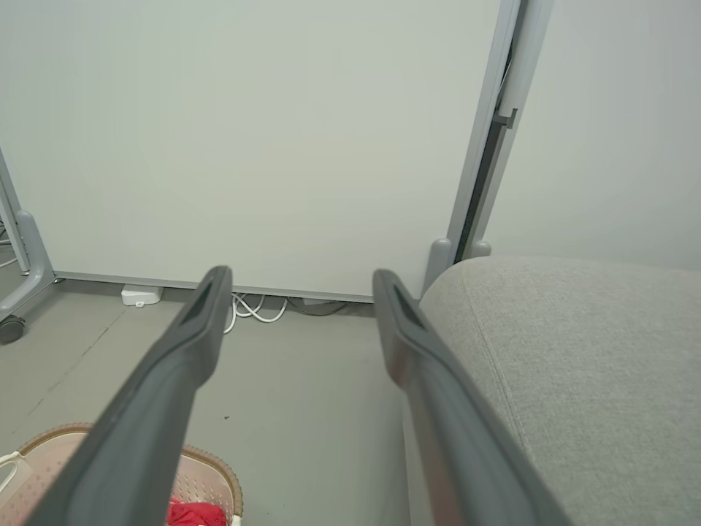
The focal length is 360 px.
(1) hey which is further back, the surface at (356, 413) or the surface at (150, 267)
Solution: the surface at (150, 267)
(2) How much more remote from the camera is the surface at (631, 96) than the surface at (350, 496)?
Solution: ~3.7 inches
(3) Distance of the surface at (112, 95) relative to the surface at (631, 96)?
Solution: ~36.1 inches
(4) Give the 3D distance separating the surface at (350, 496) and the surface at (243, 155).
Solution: ~24.2 inches
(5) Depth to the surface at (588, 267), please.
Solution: ~18.7 inches
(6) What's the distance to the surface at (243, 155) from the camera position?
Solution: ~26.6 inches
